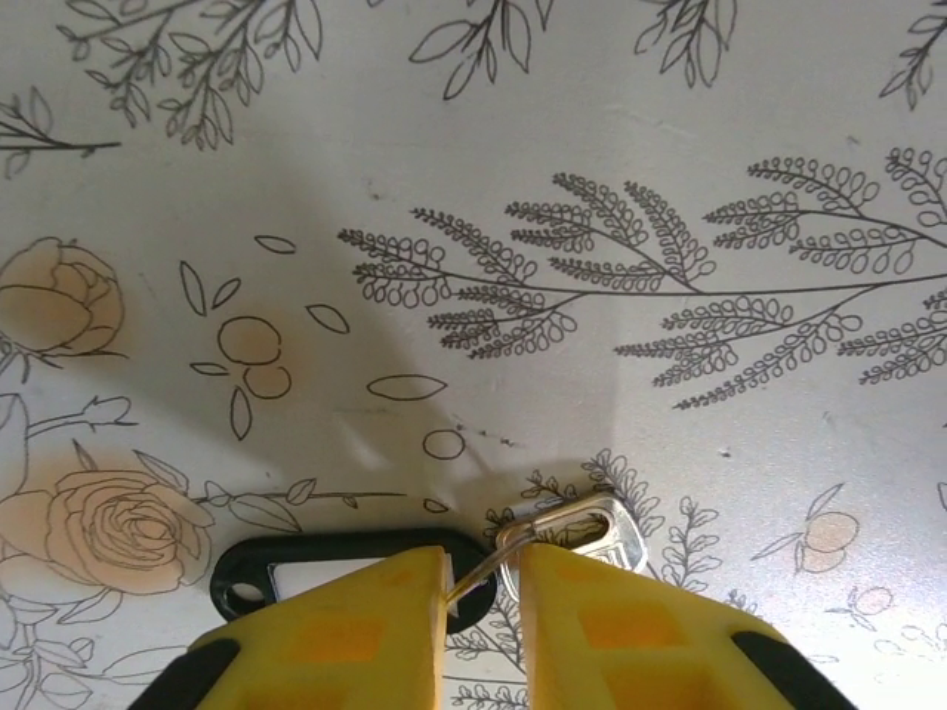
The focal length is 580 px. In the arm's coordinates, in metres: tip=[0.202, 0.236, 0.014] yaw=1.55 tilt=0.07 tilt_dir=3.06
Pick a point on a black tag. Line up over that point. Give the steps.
Black tag: pixel (295, 570)
Spot straight below the gripper: (484, 557)
Gap right in the picture ≈ -0.032 m
Gap up in the picture ≈ -0.002 m
Picture right, in the arm's axes = (cos(yaw), sin(yaw)) = (cos(1.55), sin(1.55)) = (0.021, 1.000)
Picture up, in the arm's axes = (-sin(yaw), cos(yaw)) = (-1.000, 0.021)
Move = gap right × picture right + gap up × picture up = -0.032 × (0.021, 1.000) + (-0.002) × (-1.000, 0.021) = (0.001, -0.032) m
New position = tip + move = (0.202, 0.236) + (0.001, -0.032) = (0.203, 0.204) m
Length of the move = √(0.001² + (-0.032)²) = 0.032 m
Lined up before the move (within 0.02 m)? 0.032 ≥ 0.02, so no
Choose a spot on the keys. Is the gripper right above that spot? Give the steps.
Keys: pixel (601, 531)
Spot straight below the gripper: (484, 557)
Gap right in the picture ≈ 0.020 m
Gap up in the picture ≈ 0.003 m
Picture right, in the arm's axes = (cos(yaw), sin(yaw)) = (cos(1.55), sin(1.55)) = (0.021, 1.000)
Picture up, in the arm's axes = (-sin(yaw), cos(yaw)) = (-1.000, 0.021)
Move = gap right × picture right + gap up × picture up = 0.020 × (0.021, 1.000) + 0.003 × (-1.000, 0.021) = (-0.003, 0.020) m
New position = tip + move = (0.202, 0.236) + (-0.003, 0.020) = (0.199, 0.256) m
Length of the move = √((-0.003)² + 0.020²) = 0.02022 m
Lined up (within 0.02 m)? 0.02022 ≥ 0.02, so no
